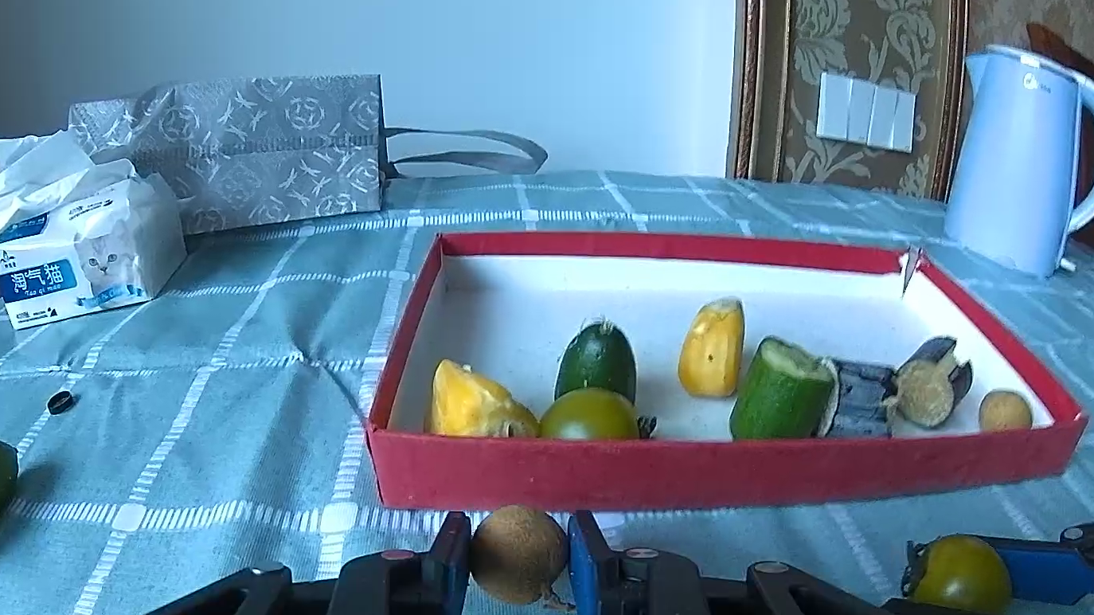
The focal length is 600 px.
Of the pale blue kettle and the small round brown fruit @ (x=517, y=556), nearest the camera position is the small round brown fruit.
Side to side, the width of the small round brown fruit @ (x=517, y=556) is about 2.2 cm.
